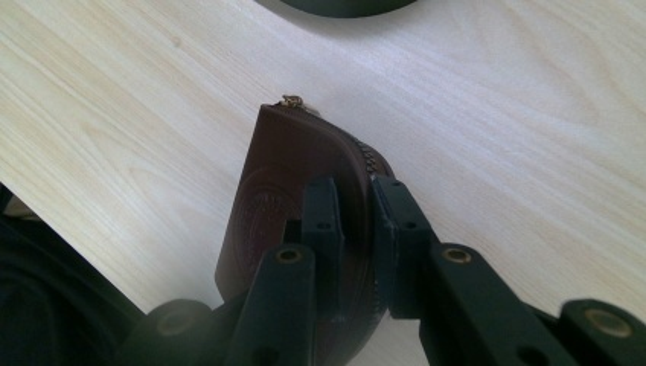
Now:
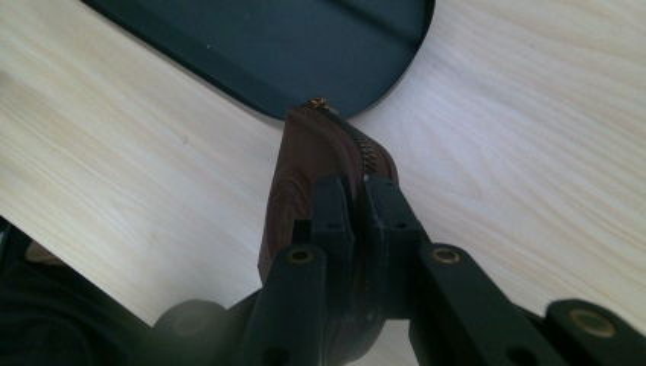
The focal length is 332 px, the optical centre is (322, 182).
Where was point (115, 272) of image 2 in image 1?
[82, 217]
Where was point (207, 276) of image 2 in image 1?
[195, 228]
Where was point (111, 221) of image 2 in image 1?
[82, 151]
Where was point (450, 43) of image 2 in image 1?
out of view
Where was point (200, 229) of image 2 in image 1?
[189, 163]
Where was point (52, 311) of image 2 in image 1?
[17, 269]
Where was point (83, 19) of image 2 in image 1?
out of view
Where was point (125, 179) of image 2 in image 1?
[101, 96]
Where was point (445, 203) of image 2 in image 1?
[539, 132]
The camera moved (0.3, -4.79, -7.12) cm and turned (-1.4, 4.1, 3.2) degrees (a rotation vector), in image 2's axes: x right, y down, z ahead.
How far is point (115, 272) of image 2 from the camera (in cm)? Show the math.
Match in image 1: (82, 217)
Lens distortion: small
With the camera's turn undone = (82, 217) rotated by (1.4, -4.1, -3.2) degrees = (47, 225)
Shift in x = 47 - 115 = -68 px
Pixels from centre = 47 - 322 = -275 px
Depth = (focal length * move right - pixels from centre * move ahead) / shift = (332 * 0.3 - (-275) * (-7.12)) / (-68) = (99.6 - 1958) / (-68) = -1858.4 / (-68) = 27.3 cm
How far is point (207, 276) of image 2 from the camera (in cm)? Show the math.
Match in image 1: (195, 228)
Lens distortion: small
With the camera's turn undone = (195, 228) rotated by (1.4, -4.1, -3.2) degrees = (170, 229)
Shift in y = 229 - 276 = -47 px
Pixels from centre = 229 - 182 = 47 px
Depth = (focal length * move down - pixels from centre * move ahead) / shift = (332 * (-4.79) - 47 * (-7.12)) / (-47) = (-1590.28 - (-334.64)) / (-47) = -1255.64 / (-47) = 26.7 cm
